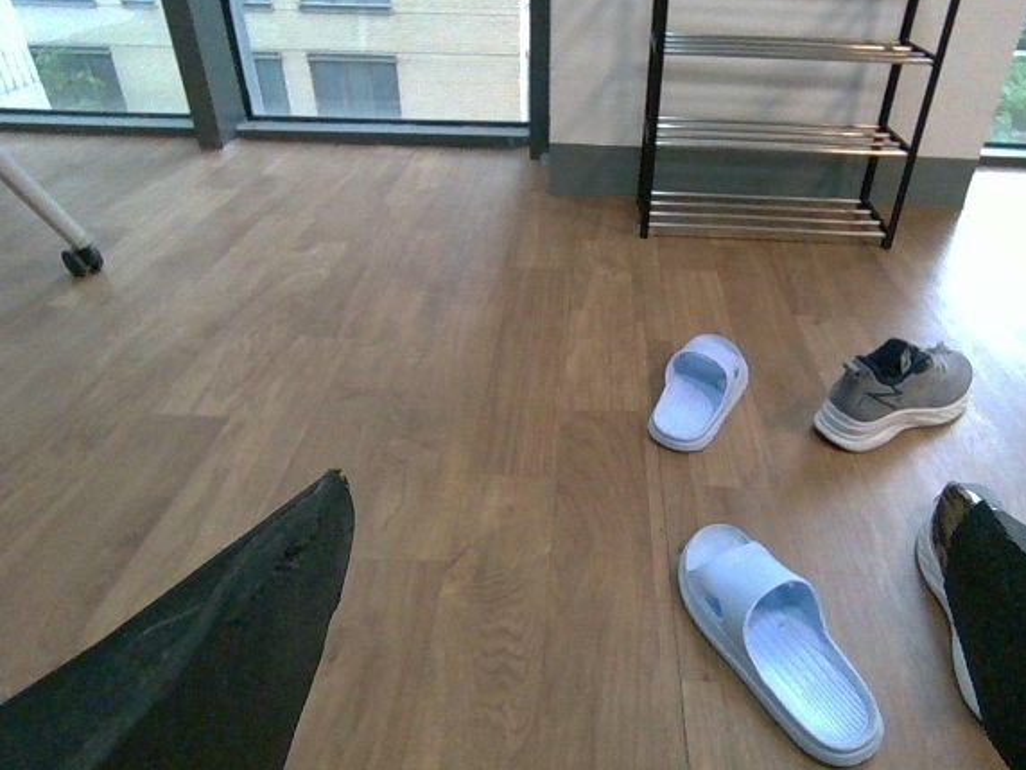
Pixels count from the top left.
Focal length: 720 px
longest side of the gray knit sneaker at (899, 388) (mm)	218
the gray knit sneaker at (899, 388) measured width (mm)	101
